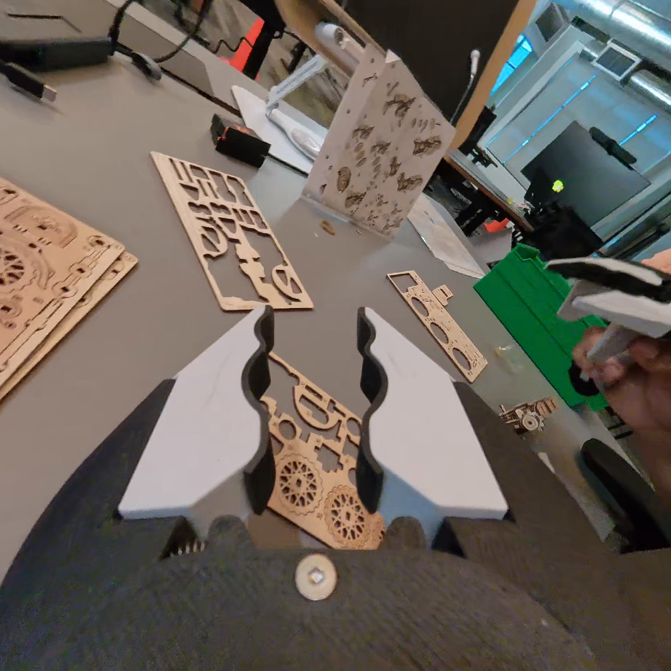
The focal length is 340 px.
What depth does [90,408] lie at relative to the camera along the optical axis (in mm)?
148

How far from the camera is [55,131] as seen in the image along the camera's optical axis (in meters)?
0.232

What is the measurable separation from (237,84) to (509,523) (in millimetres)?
634

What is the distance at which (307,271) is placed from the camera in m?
0.331

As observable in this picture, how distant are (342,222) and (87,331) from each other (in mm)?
351

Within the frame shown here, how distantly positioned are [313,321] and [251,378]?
19.5cm

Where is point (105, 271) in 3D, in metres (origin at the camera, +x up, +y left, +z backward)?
(0.036, 0.130, -0.189)

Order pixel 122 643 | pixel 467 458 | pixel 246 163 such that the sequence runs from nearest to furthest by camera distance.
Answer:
1. pixel 122 643
2. pixel 467 458
3. pixel 246 163

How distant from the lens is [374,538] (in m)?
0.200

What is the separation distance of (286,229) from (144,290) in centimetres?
18.3

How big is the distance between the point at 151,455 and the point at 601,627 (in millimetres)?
81

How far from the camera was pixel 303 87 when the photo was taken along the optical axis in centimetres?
391.6

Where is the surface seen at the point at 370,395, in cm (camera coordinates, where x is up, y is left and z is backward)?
(-1.9, -1.1, -11.0)

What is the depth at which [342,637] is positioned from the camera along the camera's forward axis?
1.72 inches

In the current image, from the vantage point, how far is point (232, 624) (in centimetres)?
4.4

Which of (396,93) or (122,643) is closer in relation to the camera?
(122,643)

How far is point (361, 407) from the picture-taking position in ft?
0.870

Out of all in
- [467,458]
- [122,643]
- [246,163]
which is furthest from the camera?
[246,163]

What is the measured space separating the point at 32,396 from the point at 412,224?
0.630 m

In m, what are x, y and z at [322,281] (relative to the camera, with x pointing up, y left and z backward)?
(0.053, 0.015, -0.338)

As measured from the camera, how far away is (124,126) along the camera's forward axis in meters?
0.284

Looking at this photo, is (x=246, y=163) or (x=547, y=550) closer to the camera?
(x=547, y=550)
